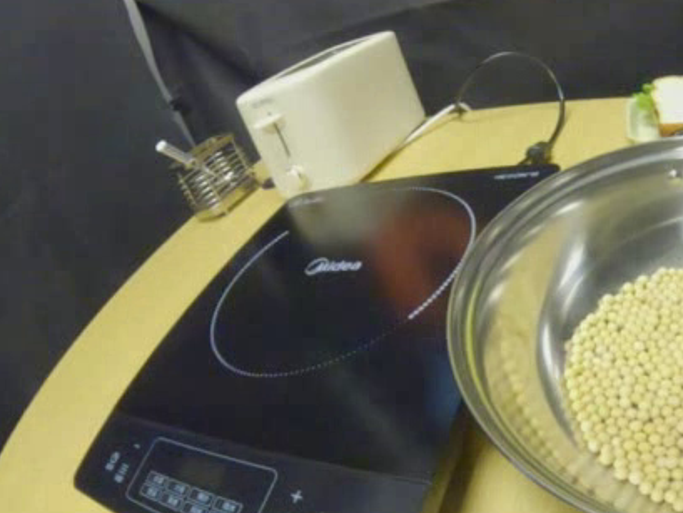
Estimate how far from the lens the spot at pixel (x=242, y=79) is.
1: 972 millimeters 2: 1574 millimeters
1: 972 millimeters

Estimate how far from the lens the spot at pixel (x=354, y=309) is.
1: 318 millimeters 2: 153 millimeters 3: 74 millimeters 4: 35 millimeters
1: 318 millimeters

Estimate how far from the lens the spot at pixel (x=284, y=29) is.
1: 1909 millimeters 2: 182 millimeters 3: 872 millimeters 4: 398 millimeters
3: 872 millimeters

Estimate how far from the lens the spot at pixel (x=329, y=438) is.
1: 122 millimeters 2: 918 millimeters 3: 238 millimeters 4: 468 millimeters
3: 238 millimeters

Estimate how far from the lens the spot at pixel (x=561, y=139) is.
1: 548 millimeters 2: 377 millimeters 3: 260 millimeters
1: 548 millimeters

